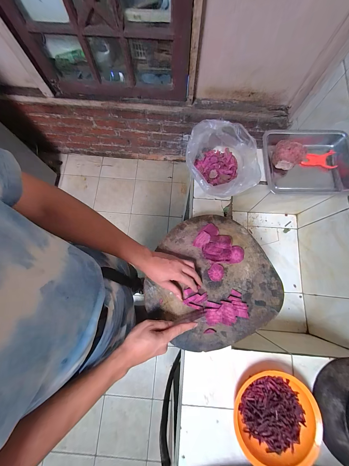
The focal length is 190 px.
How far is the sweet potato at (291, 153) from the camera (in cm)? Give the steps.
Opposite edges: (272, 155), (306, 155)
Real size ≈ 11.4 cm
Apparent size = 306 - 272 = 34 px
Depth = focal length × real size / apparent size = 190 × 11.4 / 34 = 63.7 cm
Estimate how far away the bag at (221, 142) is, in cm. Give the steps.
Opposite edges: (223, 120), (223, 198)
Real size ≈ 24.8 cm
Apparent size = 198 - 120 = 78 px
Depth = focal length × real size / apparent size = 190 × 24.8 / 78 = 60.4 cm
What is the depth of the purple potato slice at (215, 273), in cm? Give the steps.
Opposite edges: (215, 263), (215, 281)
Real size ≈ 5.2 cm
Apparent size = 281 - 263 = 18 px
Depth = focal length × real size / apparent size = 190 × 5.2 / 18 = 54.9 cm
